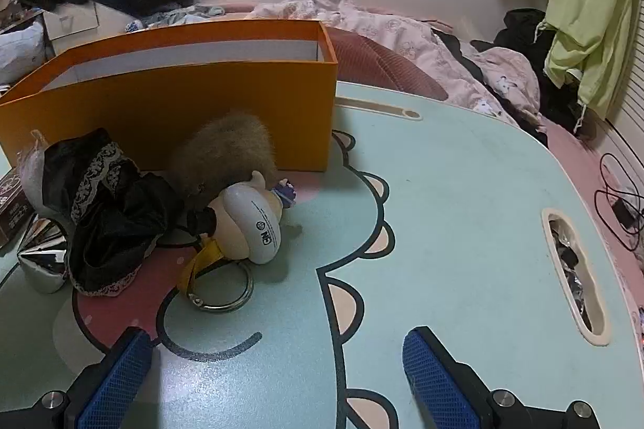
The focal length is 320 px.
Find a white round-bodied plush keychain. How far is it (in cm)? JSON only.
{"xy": [254, 225], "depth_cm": 13.0}
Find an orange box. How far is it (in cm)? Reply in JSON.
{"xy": [172, 115], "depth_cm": 16.3}
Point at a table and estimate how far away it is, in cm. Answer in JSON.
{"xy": [461, 183], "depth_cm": 18.3}
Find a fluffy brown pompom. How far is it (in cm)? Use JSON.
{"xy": [230, 149], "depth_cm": 15.1}
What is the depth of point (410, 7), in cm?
64.8
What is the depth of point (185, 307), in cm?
13.2
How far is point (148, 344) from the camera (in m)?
0.108
